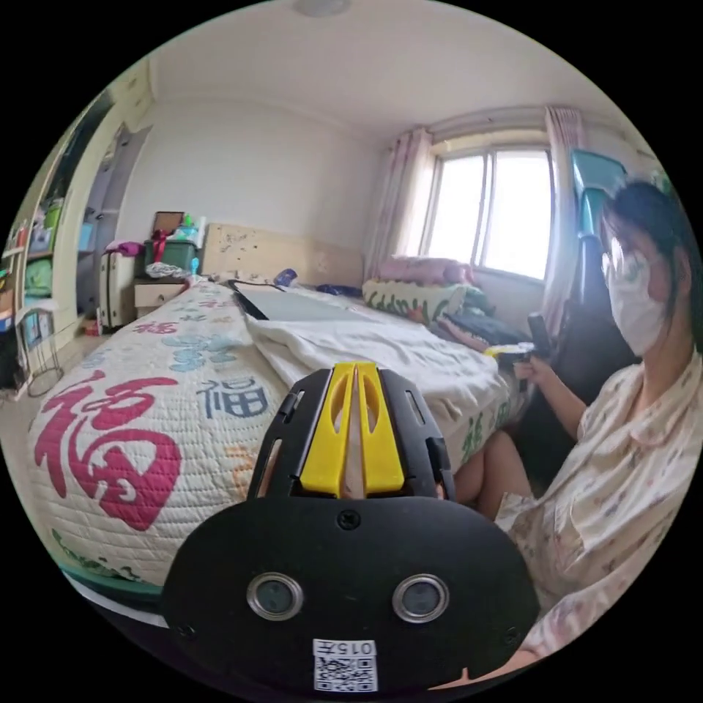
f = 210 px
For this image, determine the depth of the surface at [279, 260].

It's 253.3 cm away.

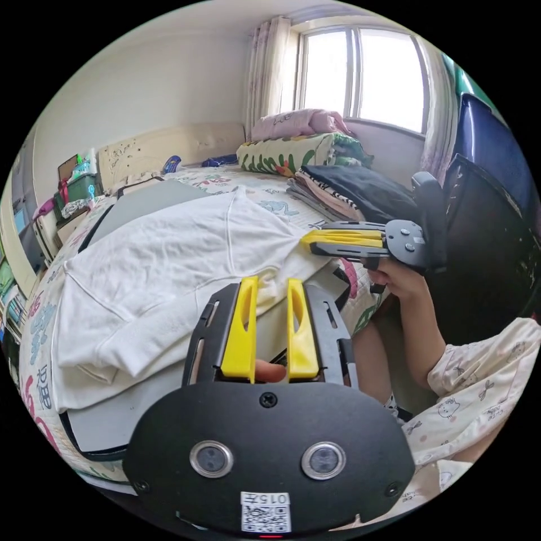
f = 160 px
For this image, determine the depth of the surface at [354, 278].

It's 29.6 cm away.

